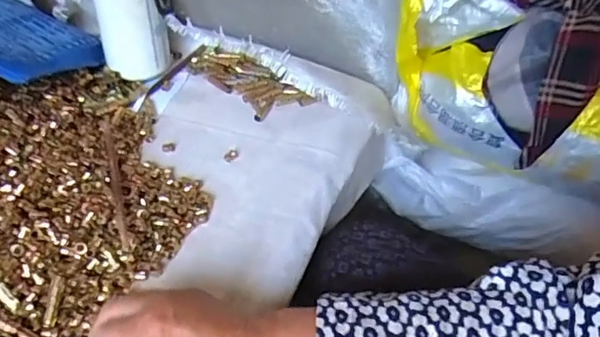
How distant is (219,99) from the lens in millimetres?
610

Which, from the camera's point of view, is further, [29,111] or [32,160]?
[29,111]

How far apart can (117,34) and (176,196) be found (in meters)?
0.215

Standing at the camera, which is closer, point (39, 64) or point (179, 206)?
point (179, 206)

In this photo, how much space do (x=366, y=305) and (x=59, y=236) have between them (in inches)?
10.34

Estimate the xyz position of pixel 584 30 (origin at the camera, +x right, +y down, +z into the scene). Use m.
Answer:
(0.258, -0.125, 0.487)

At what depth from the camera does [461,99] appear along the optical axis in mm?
555

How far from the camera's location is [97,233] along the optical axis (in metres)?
0.456

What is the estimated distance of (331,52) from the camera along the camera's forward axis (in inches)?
24.29

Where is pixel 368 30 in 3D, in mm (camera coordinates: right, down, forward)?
(75, -150, 584)

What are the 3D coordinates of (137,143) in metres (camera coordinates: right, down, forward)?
(-0.170, -0.027, 0.563)

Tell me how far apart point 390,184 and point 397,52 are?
182 millimetres

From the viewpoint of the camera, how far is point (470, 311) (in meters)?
0.344

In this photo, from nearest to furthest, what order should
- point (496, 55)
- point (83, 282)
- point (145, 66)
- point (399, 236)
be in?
point (83, 282) → point (399, 236) → point (496, 55) → point (145, 66)

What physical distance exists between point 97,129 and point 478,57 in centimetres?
39.9

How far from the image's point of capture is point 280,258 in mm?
452

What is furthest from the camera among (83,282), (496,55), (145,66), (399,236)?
(145,66)

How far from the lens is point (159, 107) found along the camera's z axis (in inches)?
23.76

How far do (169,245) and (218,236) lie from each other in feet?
0.141

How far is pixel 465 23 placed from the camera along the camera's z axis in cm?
53.6

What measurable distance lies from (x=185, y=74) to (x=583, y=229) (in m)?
0.494

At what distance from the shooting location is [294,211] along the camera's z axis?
1.577ft

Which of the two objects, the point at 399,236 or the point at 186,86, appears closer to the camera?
the point at 399,236
